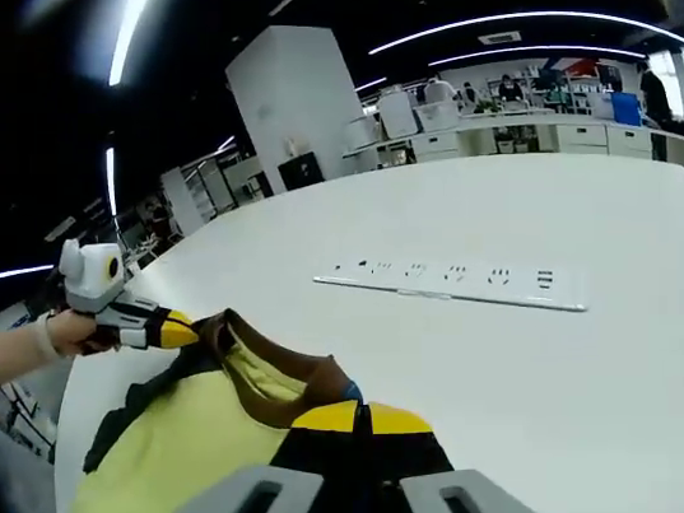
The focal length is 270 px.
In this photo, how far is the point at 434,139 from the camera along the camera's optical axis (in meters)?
1.818

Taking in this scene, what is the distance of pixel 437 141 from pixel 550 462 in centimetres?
209.0

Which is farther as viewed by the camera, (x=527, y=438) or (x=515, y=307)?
(x=515, y=307)

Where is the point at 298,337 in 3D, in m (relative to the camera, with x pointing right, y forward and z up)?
(-0.041, 0.239, -0.075)

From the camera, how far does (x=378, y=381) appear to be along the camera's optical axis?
16.4 cm

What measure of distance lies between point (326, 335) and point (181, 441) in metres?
0.165

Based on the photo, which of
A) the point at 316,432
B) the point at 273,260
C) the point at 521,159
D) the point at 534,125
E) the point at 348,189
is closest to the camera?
the point at 316,432

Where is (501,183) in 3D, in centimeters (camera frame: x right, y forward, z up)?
(28.4, 41.3, 13.7)

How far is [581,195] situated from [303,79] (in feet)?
9.347

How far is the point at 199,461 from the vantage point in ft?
0.437

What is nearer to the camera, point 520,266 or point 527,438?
point 527,438

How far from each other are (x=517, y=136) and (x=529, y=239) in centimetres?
443.3

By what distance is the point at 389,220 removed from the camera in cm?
42.4

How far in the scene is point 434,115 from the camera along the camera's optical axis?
1.779m

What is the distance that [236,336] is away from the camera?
21.8 centimetres

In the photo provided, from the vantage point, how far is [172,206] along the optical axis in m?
4.971

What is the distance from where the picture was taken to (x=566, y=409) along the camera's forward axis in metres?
0.088

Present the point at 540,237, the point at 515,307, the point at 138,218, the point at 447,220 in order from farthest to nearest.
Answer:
the point at 138,218
the point at 447,220
the point at 540,237
the point at 515,307

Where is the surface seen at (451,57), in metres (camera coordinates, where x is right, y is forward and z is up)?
(2.270, 4.323, 4.422)

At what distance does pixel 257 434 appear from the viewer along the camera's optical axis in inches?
5.81

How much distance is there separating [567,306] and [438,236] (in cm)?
18.8

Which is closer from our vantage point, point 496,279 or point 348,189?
point 496,279

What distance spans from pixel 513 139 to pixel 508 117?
5.926ft
